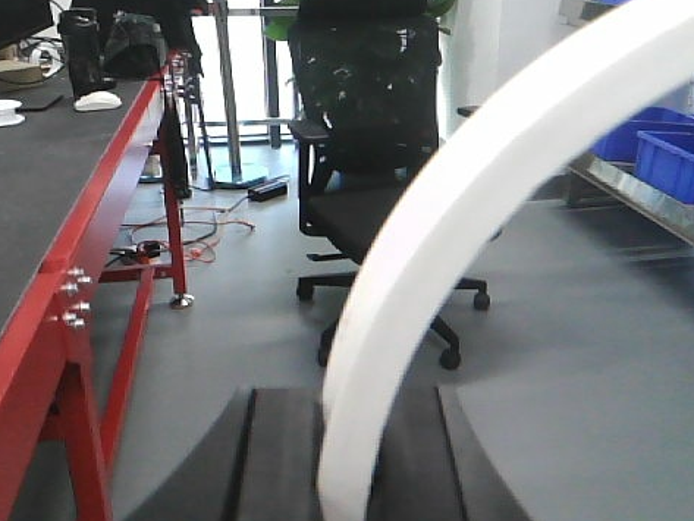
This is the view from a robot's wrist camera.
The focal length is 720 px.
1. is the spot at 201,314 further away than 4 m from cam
No
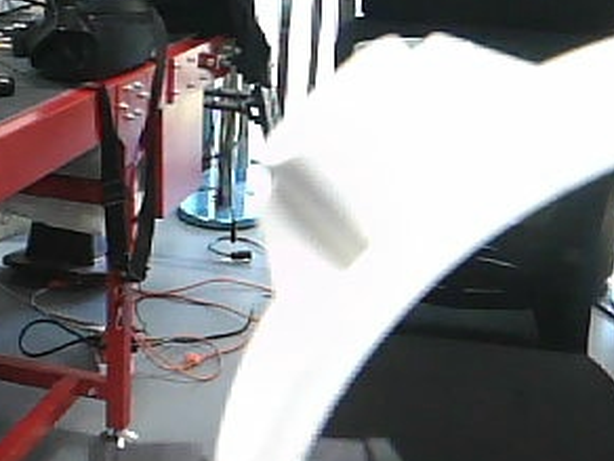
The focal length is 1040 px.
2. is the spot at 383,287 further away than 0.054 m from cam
Yes
